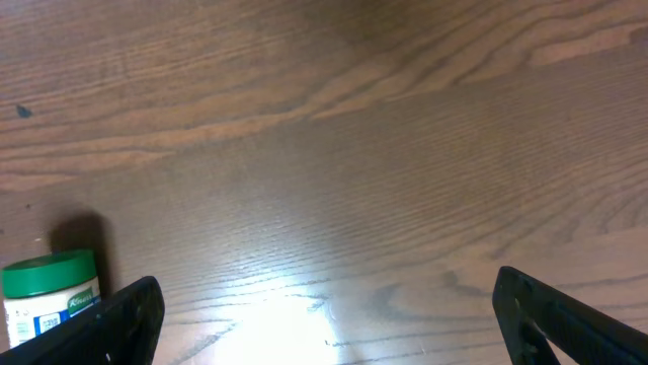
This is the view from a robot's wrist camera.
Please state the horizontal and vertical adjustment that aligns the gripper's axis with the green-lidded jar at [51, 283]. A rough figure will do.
Left 0.23 m, then down 0.12 m.
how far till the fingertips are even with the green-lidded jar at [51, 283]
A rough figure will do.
0.14 m.
